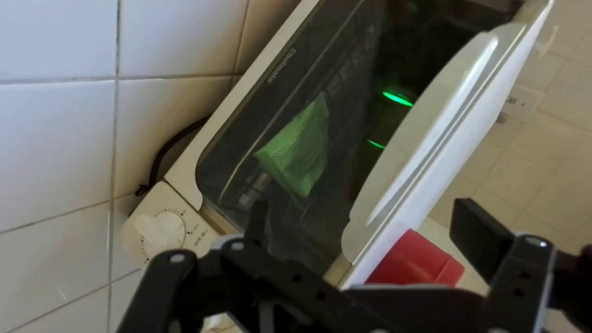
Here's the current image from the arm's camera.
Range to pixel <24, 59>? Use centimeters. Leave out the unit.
19.4

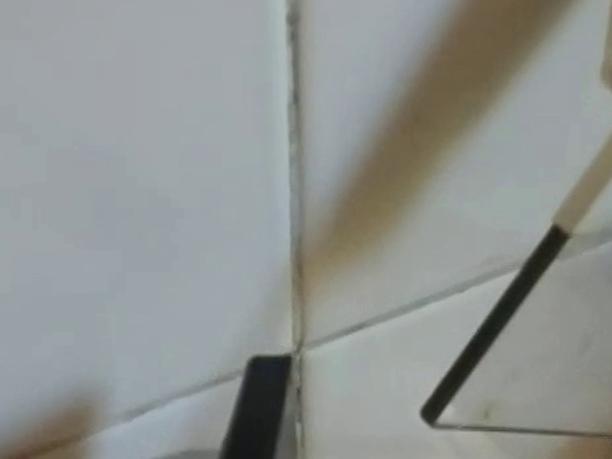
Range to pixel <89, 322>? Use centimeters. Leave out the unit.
16.2

